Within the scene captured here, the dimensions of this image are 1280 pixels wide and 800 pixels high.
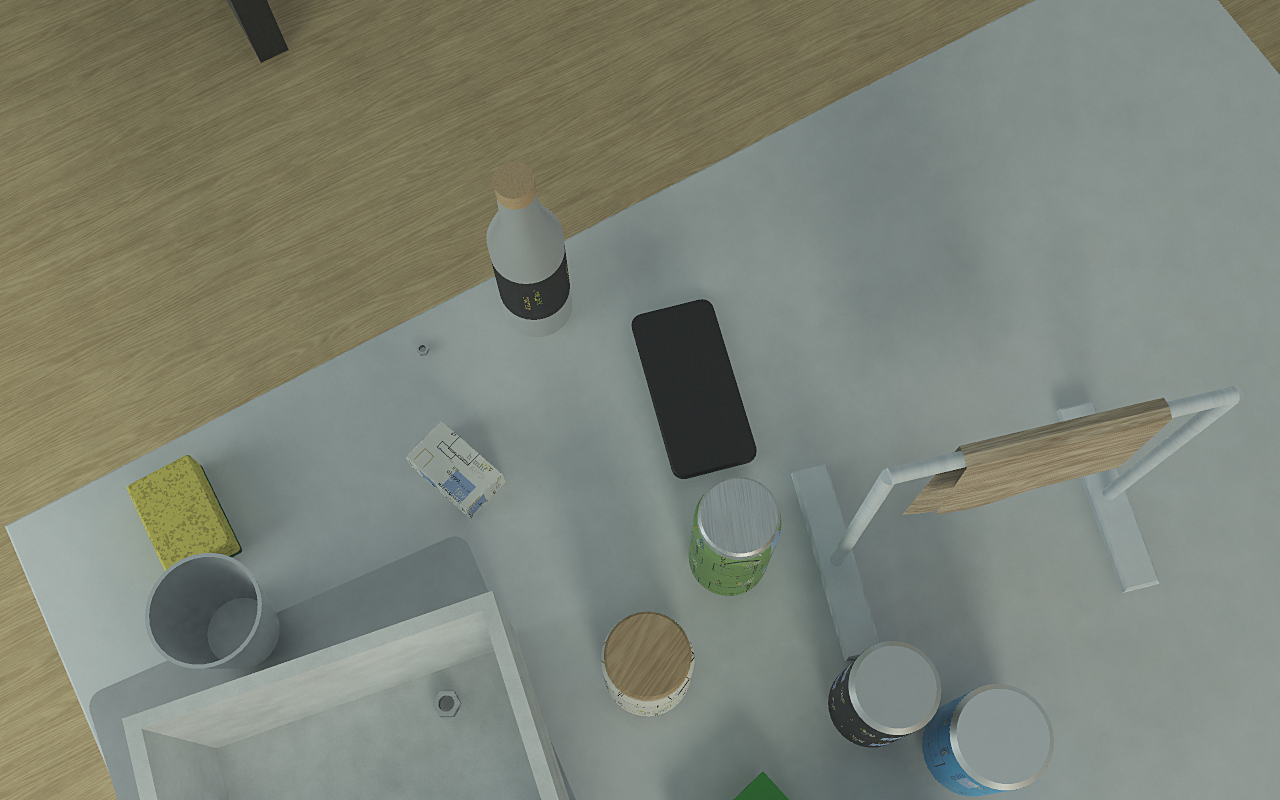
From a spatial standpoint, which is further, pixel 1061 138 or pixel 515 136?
pixel 515 136

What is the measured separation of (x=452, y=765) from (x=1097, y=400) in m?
0.617

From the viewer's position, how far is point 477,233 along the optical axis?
1942 mm

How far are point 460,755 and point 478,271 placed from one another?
985 millimetres

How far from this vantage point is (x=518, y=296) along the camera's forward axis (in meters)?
1.092

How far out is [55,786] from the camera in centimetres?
169.7

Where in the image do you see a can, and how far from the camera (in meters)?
(884, 694), 0.954 meters

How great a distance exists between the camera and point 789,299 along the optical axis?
3.886ft

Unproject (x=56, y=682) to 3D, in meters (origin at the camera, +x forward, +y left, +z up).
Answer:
(1.739, 0.753, -0.364)

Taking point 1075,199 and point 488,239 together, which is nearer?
point 488,239

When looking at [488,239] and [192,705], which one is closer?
[192,705]

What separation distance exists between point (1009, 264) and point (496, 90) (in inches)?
41.11

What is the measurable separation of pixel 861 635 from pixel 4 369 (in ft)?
4.429

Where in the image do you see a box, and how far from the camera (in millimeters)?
(456, 469), 1106 millimeters

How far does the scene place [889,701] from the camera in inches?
37.51

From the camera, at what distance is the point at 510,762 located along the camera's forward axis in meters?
1.055

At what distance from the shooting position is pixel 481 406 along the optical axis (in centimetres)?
115.4

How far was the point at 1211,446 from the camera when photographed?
1.139 meters

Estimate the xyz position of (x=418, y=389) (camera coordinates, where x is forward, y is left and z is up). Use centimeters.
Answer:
(115.9, 19.0, 0.9)
